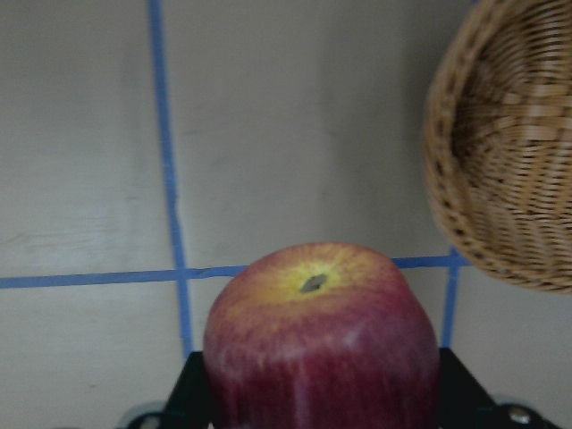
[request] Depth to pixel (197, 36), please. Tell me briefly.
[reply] Measured from the camera, pixel (197, 36) is 30.2 cm away.
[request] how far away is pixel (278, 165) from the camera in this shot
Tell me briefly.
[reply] Pixel (278, 165) appears at a camera distance of 33.2 cm.
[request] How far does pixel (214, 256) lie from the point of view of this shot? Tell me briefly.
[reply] The camera sees pixel (214, 256) at a depth of 35.4 cm.
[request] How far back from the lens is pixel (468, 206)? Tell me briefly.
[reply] From the viewpoint of this photo, pixel (468, 206) is 31.7 cm away.
